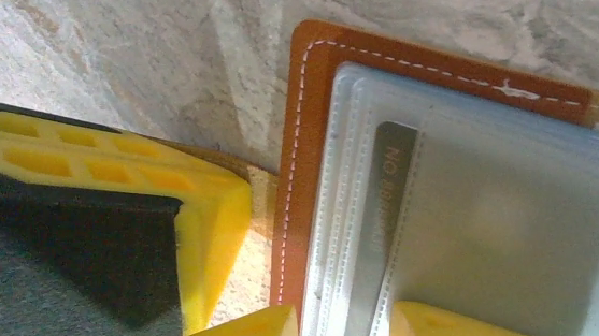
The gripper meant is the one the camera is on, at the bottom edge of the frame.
In the gripper's frame of reference, is the credit card @ [376, 228] up or down from the jaws' axis, and how much? -> 0.020 metres up
Could you tell me how far to the left or right the credit card @ [376, 228] is from the fingers? -> 0.006 metres right
